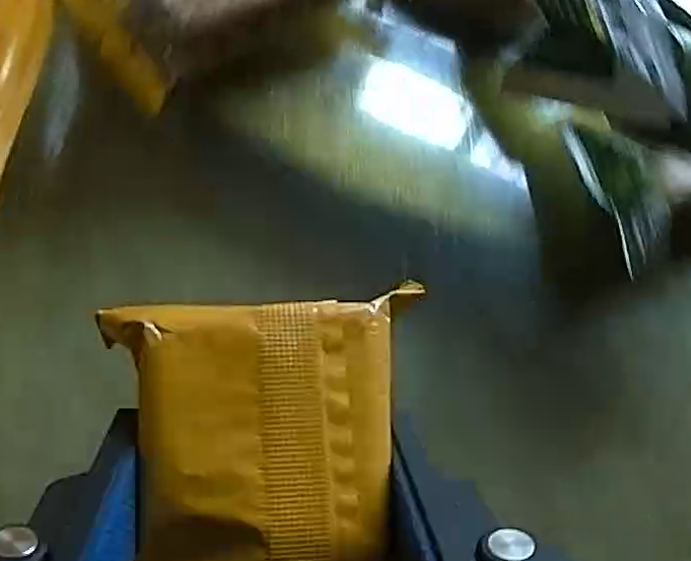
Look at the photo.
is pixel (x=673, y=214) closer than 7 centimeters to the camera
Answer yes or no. No.
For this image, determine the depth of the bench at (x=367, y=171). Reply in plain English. About 19.7 centimeters from the camera.
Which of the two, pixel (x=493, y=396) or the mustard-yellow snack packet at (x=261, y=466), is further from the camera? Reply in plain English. That's pixel (x=493, y=396).
